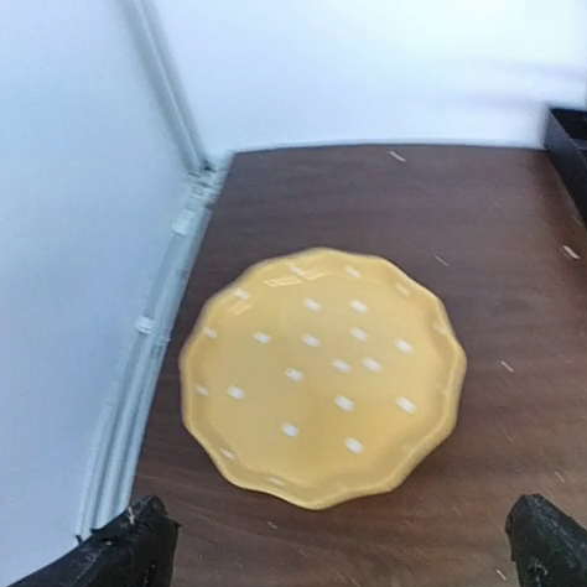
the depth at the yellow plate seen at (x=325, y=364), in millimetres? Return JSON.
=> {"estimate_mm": 296}
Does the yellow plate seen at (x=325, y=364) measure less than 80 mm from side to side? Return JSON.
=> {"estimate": false}
